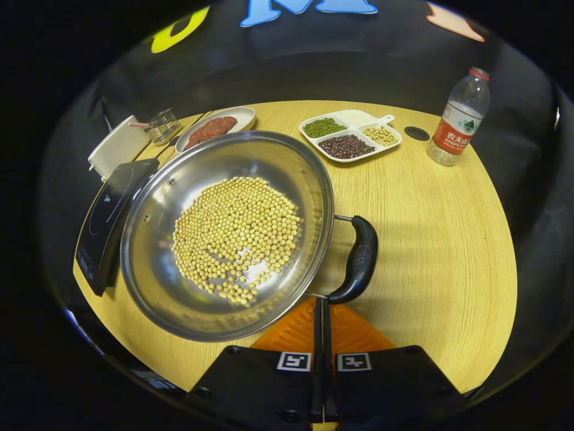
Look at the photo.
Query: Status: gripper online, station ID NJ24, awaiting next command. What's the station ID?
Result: It's NJ24
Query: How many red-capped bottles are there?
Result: Just one
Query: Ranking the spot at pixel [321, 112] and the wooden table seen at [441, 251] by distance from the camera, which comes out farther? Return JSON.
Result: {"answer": "spot at pixel [321, 112]"}
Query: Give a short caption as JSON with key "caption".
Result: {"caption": "A gripper at a metal pan of yellow beans on a wooden table"}
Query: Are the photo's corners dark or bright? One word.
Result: Dark
